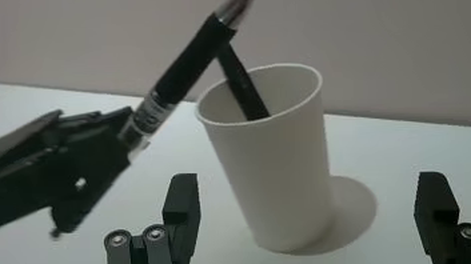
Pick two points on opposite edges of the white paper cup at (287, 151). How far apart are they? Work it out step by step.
Physical size ≈ 7.1 cm
Endpoints: (228, 179), (325, 134)
Apparent size = √((325 − 228)² + (179 − 134)²) = 107 px
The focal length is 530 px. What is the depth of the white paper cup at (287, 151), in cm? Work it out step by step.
Distance = focal length × physical size ÷ apparent size = 530 × 7.1 ÷ 107 = 35.2 cm
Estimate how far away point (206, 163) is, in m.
0.519
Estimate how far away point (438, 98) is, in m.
0.482
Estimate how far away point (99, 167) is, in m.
0.209
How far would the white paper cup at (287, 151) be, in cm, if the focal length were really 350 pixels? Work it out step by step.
Distance = focal length × physical size ÷ apparent size = 350 × 7.1 ÷ 107 = 23.2 cm
